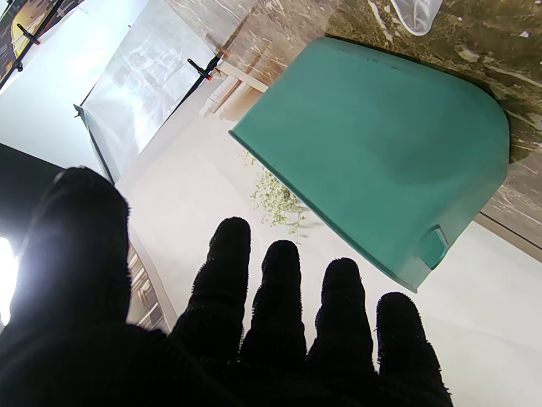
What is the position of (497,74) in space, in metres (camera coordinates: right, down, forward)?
(0.151, -0.086, 0.214)

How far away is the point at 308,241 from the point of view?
0.696 m

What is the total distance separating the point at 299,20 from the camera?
13.40 inches

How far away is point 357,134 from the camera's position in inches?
10.00

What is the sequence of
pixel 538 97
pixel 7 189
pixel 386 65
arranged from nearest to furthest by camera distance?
pixel 538 97, pixel 386 65, pixel 7 189

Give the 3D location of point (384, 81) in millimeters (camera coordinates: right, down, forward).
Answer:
(93, -101, 261)

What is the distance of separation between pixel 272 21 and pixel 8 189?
339.8 centimetres

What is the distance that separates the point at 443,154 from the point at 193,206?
796 millimetres

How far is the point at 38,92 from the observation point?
7.599ft

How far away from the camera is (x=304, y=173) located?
0.861 ft

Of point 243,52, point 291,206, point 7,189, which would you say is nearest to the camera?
point 243,52

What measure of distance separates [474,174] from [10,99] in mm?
3107

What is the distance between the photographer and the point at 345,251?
645 mm

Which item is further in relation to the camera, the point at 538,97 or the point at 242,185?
the point at 242,185

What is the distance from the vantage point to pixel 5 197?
8.822ft

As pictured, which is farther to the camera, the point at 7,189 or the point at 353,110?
the point at 7,189

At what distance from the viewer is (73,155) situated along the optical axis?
2.794 metres

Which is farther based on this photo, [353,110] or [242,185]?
[242,185]

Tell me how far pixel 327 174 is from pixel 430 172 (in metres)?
0.073

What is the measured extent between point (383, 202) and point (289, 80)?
17.2 cm

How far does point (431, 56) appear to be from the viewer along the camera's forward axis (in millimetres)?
244

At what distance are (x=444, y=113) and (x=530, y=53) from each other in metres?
0.056

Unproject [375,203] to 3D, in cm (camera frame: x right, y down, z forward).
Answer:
(7.5, 0.0, 22.9)
